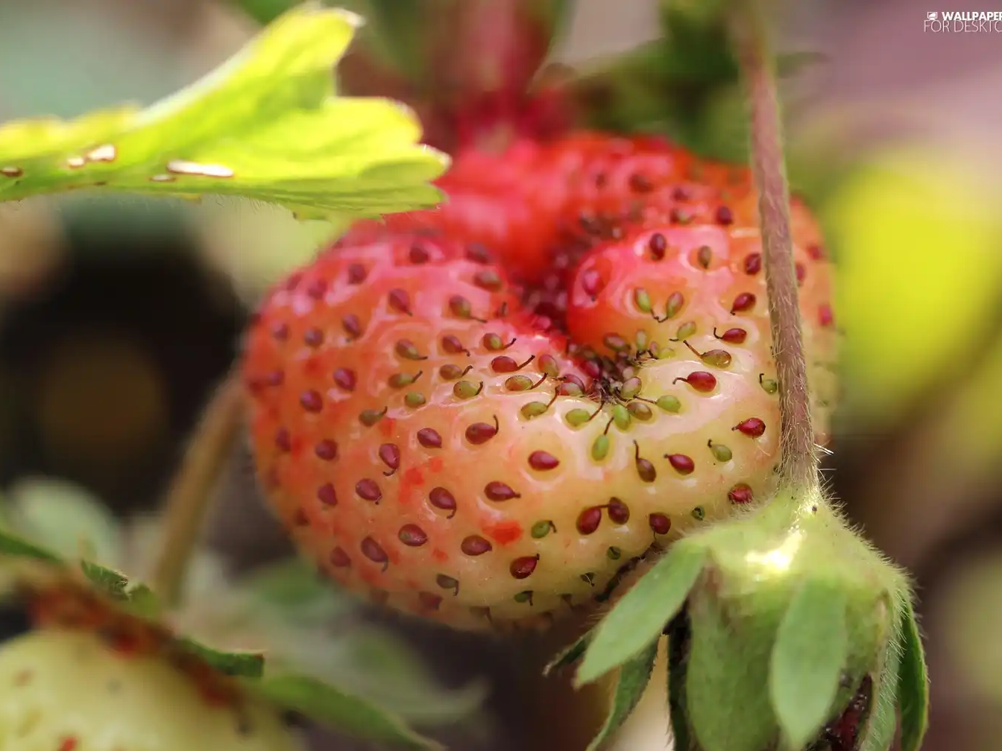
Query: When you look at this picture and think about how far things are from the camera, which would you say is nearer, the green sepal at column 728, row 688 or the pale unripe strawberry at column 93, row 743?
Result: green sepal
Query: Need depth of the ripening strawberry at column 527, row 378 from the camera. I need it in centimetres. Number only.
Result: 9.4
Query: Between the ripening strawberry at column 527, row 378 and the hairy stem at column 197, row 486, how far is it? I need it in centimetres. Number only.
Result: 3.1
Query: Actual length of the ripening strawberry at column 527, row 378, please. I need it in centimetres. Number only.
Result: 3.0
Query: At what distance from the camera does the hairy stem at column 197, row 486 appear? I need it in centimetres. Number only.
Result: 11.9
